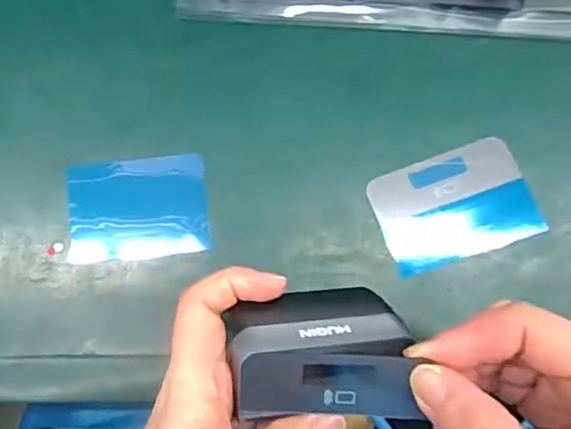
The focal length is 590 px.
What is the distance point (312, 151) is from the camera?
0.31 meters

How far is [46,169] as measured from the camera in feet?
0.95

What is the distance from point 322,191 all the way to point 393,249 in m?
0.04

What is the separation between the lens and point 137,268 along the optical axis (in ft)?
0.96

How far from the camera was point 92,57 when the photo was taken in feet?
0.99

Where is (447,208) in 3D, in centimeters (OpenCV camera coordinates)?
(7.2, -0.3, 31.5)

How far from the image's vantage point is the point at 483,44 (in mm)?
330

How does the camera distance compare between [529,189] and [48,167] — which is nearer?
[48,167]

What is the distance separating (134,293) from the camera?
290 mm

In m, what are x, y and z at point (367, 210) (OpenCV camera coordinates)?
(0.036, -0.002, 0.310)

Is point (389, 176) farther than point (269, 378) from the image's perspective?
Yes

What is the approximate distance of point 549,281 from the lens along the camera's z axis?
12.42 inches

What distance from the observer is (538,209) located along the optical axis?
12.60 inches

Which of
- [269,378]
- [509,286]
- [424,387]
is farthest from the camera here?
[509,286]

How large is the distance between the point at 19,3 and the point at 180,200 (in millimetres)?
141

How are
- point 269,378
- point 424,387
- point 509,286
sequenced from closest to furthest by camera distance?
point 424,387 → point 269,378 → point 509,286

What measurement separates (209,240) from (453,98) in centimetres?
14.0

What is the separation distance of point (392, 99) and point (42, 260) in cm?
19.5

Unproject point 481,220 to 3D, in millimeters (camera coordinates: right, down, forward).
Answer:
(87, 3, 316)

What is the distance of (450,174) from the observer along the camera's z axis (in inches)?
12.55

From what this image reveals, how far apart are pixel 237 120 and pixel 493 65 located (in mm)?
127

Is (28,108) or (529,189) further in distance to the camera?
(529,189)

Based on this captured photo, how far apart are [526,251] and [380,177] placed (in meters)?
0.07
